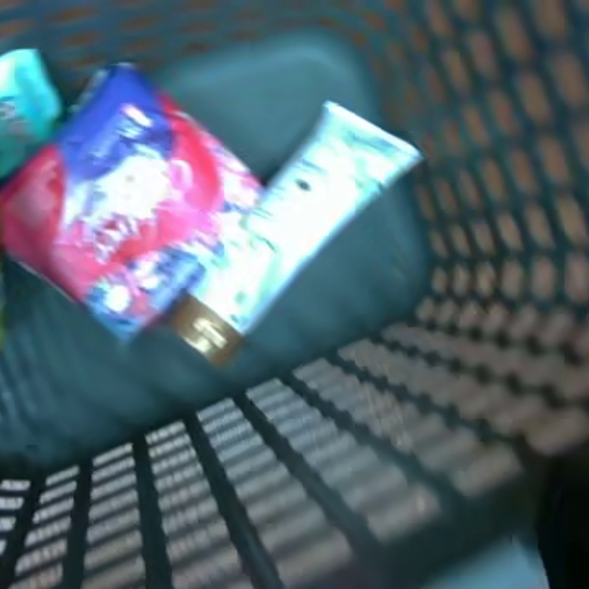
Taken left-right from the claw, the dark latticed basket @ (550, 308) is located 16.7 cm to the right.
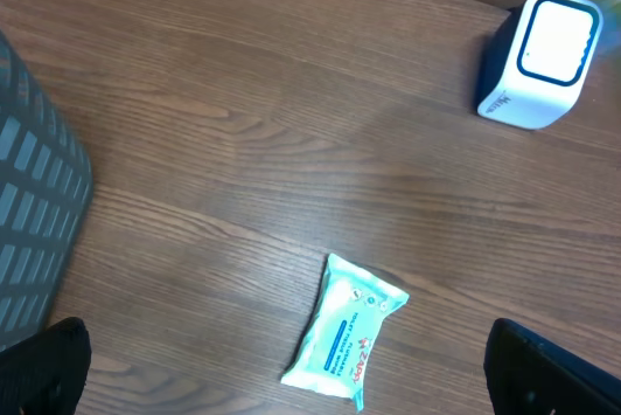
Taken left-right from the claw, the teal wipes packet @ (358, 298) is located 7.5 cm to the right.
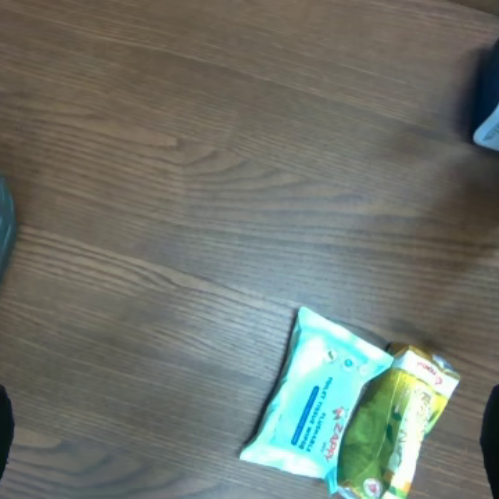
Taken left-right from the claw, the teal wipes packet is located 7.5 cm to the right.
